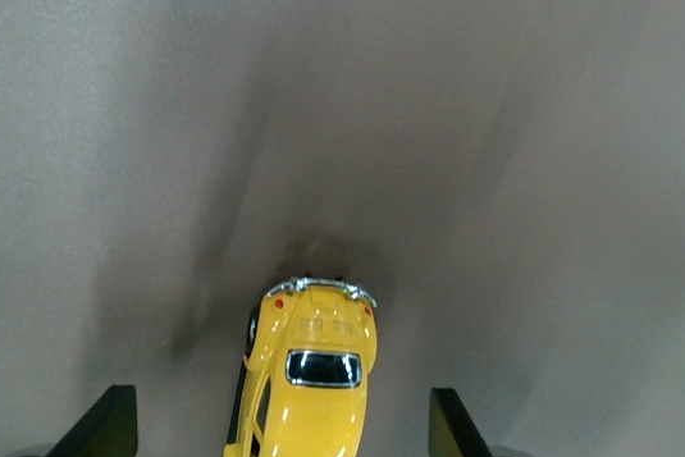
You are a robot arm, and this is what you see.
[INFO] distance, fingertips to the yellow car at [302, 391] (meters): 0.013
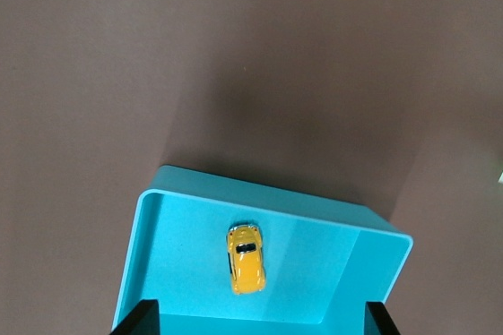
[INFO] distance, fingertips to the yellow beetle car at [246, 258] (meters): 0.302
